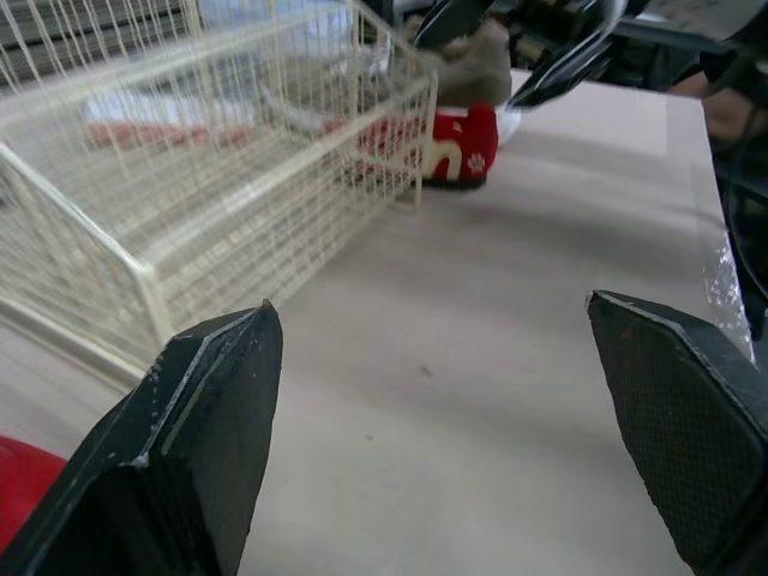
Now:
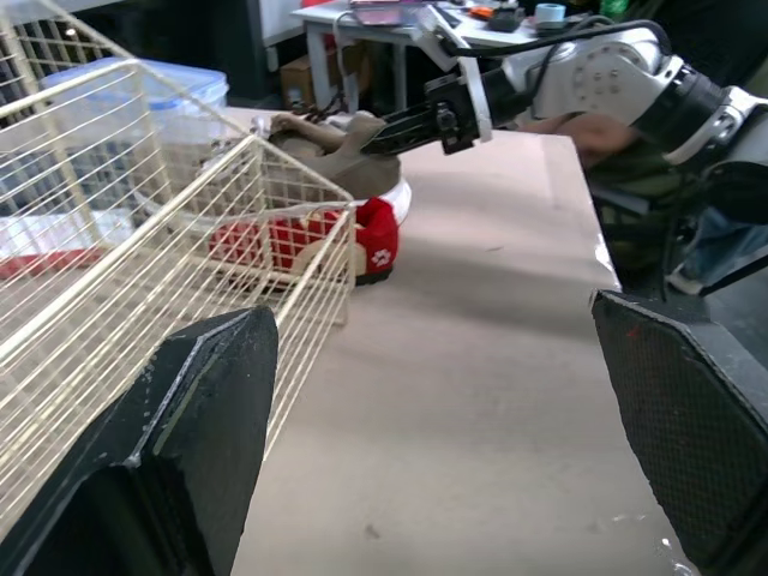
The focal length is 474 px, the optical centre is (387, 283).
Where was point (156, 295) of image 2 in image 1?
[265, 173]
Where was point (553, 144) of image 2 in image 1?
[681, 106]
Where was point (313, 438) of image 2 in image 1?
[383, 293]
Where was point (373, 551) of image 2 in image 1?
[422, 383]
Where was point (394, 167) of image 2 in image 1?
[503, 86]
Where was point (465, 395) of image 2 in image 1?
[537, 288]
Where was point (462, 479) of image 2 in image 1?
[521, 350]
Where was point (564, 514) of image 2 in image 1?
hidden
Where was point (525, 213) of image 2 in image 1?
[634, 159]
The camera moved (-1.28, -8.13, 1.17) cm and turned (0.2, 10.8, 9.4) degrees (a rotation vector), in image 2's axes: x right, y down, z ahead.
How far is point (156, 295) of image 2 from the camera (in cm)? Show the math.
Match in image 1: (265, 173)
Lens distortion: small
With the camera's turn undone = (265, 173) rotated by (-0.2, -10.8, -9.4) degrees = (146, 197)
Shift in y = 197 - 295 = -98 px
Pixels from centre = 197 - 283 = -86 px
Depth = (focal length × move down - pixels from centre × move ahead) / shift = (474 × (-8.13) - (-86) × 1.17) / (-98) = (-3853.62 - (-100.62)) / (-98) = -3753 / (-98) = 38.3 cm
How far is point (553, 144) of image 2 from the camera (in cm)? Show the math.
Match in image 1: (681, 106)
Lens distortion: small
With the camera's turn undone = (681, 106) rotated by (-0.2, -10.8, -9.4) degrees = (540, 88)
Shift in y = 88 - 144 = -56 px
Pixels from centre = 88 - 283 = -195 px
Depth = (focal length × move down - pixels from centre × move ahead) / shift = (474 × (-8.13) - (-195) × 1.17) / (-56) = (-3853.62 - (-228.15)) / (-56) = -3625.47 / (-56) = 64.7 cm
